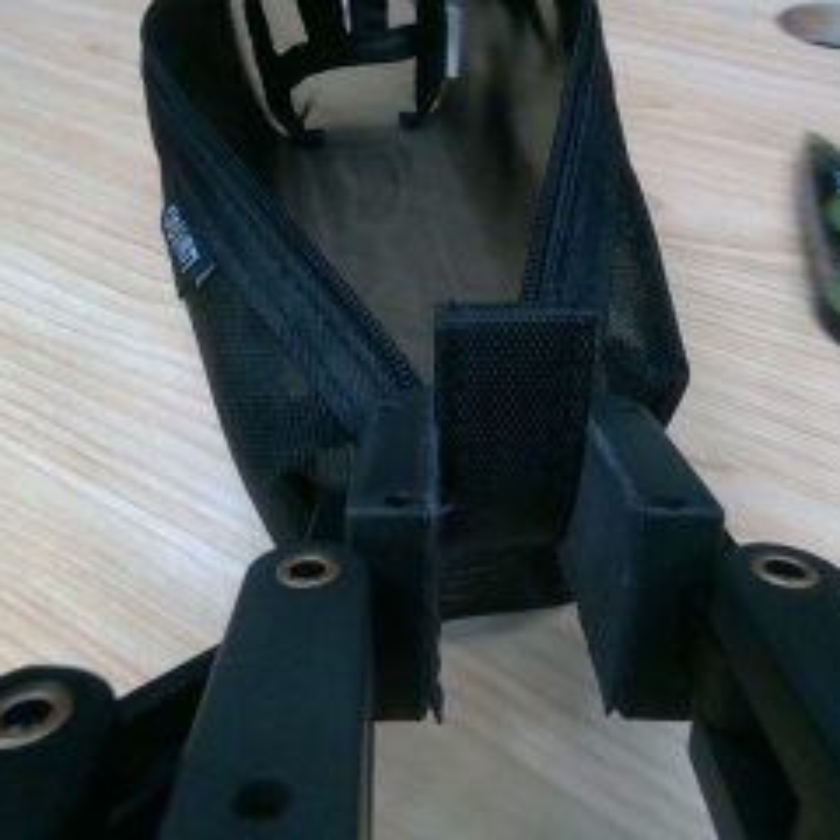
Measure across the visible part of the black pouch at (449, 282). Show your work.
Physical span ≈ 7.9 cm
Endpoints: (201, 346), (648, 231)
Span in pixels = sqrt((648 - 201)^2 + (346 - 231)^2) = 462 px
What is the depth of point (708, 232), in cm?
23.3
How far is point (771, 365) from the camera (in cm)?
19.6
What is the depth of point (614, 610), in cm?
8.1
